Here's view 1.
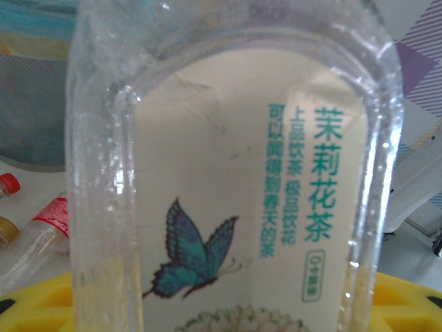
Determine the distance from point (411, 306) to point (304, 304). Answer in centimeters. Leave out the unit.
2.4
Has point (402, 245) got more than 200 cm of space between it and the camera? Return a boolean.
False
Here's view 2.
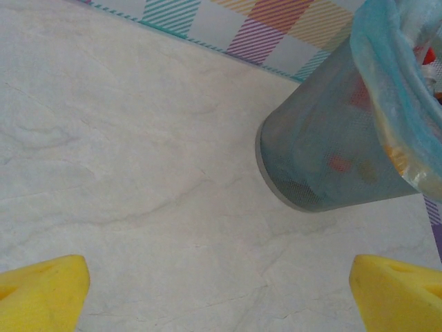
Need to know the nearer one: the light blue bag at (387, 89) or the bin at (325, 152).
light blue bag
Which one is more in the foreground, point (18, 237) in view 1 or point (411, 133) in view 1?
point (18, 237) in view 1
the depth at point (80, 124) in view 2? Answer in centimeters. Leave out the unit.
38.1
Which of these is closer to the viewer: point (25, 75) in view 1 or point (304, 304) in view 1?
point (304, 304) in view 1
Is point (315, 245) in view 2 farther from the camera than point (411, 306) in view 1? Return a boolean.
True
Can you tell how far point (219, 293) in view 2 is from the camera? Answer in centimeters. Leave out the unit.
38.2
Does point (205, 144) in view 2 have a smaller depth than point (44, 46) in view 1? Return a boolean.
False
